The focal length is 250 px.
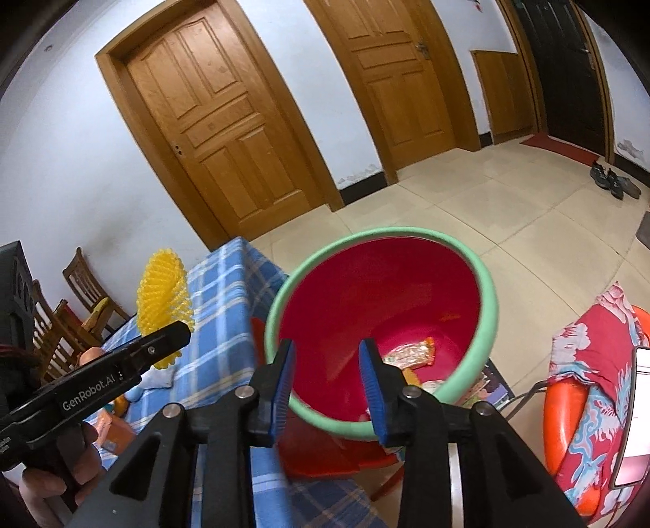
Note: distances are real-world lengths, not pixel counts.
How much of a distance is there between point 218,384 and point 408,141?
2057mm

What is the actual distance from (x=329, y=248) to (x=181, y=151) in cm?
171.3

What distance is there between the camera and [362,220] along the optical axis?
1.46 metres

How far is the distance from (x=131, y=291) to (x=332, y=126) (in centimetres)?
197.0

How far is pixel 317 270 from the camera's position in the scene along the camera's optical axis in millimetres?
332

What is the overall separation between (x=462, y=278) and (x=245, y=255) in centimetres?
34.5

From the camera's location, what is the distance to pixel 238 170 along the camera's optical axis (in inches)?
61.98

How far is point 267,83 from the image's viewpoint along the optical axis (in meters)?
1.24

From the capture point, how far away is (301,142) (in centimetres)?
136.7

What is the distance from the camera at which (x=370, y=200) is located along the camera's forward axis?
161.0 centimetres

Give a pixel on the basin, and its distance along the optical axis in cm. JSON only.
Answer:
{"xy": [486, 325], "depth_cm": 15.7}

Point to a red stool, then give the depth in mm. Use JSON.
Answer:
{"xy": [325, 451], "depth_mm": 260}

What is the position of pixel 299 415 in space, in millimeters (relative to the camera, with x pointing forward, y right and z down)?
(202, -24, 120)

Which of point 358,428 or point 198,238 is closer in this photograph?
point 358,428

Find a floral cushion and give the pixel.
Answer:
[593, 374]

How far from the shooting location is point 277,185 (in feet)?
5.58

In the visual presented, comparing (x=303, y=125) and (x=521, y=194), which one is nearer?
(x=521, y=194)

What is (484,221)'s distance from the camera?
1.03m

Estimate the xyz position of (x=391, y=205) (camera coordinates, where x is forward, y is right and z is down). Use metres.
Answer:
(1.457, 0.403, -0.476)

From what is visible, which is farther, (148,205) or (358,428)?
(148,205)
